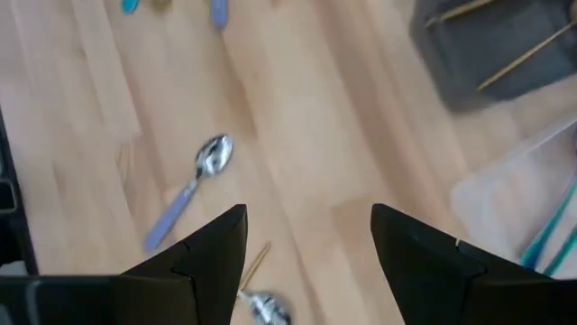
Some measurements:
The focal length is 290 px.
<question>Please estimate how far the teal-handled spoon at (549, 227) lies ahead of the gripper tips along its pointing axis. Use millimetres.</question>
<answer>Roughly 150 mm.</answer>
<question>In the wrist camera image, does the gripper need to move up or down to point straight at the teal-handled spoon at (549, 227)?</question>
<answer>Shift down.</answer>
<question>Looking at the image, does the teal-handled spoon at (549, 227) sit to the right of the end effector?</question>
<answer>Yes.</answer>
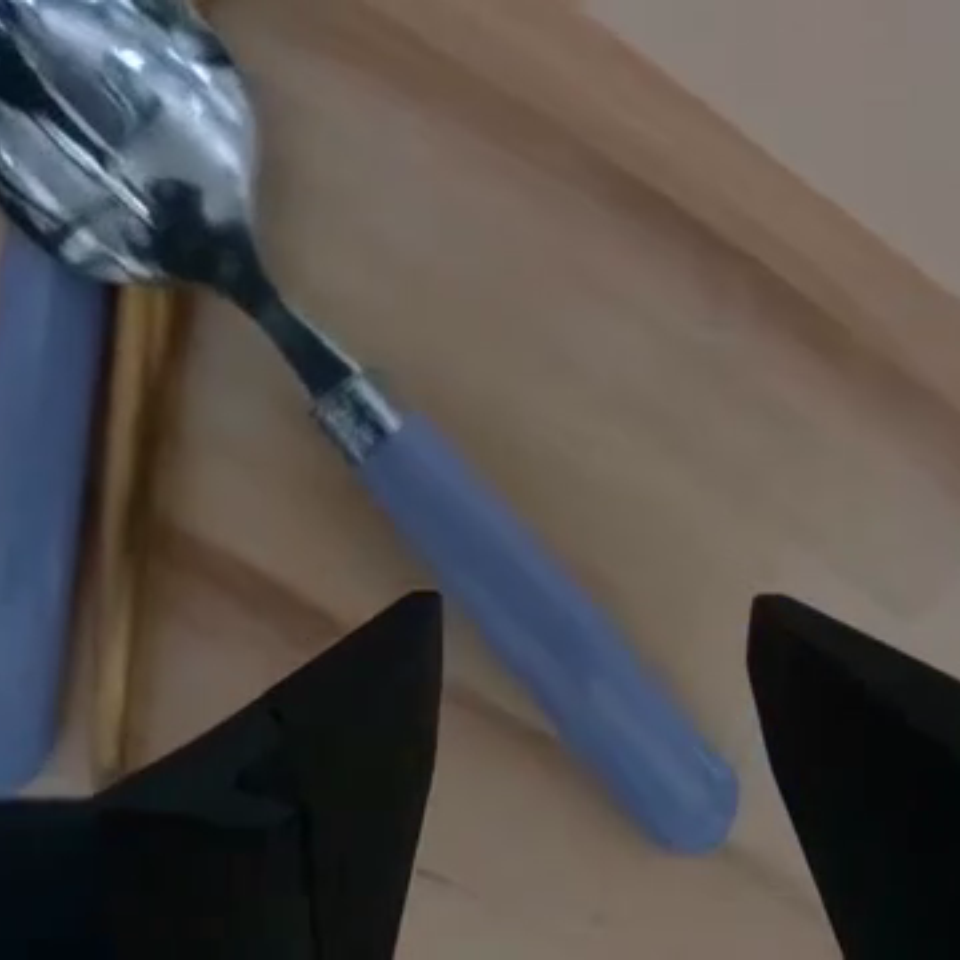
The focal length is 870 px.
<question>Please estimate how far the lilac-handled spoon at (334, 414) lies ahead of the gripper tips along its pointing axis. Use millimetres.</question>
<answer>Roughly 22 mm.</answer>
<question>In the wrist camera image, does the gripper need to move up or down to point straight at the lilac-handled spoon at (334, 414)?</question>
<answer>Shift up.</answer>
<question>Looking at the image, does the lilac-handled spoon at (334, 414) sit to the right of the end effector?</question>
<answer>No.</answer>
